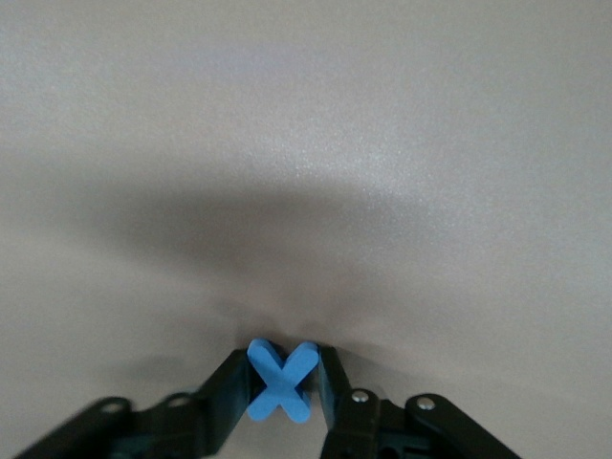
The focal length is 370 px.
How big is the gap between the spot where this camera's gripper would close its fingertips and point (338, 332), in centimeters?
3.2

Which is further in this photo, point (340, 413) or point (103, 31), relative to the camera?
point (103, 31)

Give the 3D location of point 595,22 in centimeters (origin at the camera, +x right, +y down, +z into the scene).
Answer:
(11.1, -8.1, 14.3)

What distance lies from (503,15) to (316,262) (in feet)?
0.40

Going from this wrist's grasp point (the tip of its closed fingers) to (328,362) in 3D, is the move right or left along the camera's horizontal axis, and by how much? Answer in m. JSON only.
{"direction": "right", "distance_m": 0.019}

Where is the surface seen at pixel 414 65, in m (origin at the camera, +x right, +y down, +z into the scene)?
(0.042, -0.065, 0.144)

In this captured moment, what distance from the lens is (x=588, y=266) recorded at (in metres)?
0.15

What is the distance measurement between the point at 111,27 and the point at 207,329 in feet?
0.41

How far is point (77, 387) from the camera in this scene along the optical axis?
15.3 cm

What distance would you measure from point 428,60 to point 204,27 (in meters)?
0.09

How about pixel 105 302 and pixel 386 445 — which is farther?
pixel 105 302

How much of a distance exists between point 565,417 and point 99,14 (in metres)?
0.25

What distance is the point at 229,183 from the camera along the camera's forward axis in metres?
0.15

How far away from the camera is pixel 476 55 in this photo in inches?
5.66

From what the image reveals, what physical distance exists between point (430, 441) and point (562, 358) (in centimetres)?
9.7

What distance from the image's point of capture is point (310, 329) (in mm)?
152

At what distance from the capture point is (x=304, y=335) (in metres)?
0.15

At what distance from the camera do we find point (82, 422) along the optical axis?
10.5cm

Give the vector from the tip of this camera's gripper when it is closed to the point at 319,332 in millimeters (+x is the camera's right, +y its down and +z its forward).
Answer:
(16, -18, -11)

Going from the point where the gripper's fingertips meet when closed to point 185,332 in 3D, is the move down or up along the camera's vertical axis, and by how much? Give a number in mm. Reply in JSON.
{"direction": "up", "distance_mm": 18}

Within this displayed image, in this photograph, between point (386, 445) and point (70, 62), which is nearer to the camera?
point (386, 445)

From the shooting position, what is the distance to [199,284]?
150 millimetres

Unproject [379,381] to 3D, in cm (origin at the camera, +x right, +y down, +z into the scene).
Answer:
(3.0, 6.3, 15.5)

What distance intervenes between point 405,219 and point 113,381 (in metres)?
0.14

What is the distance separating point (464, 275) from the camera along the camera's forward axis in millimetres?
152
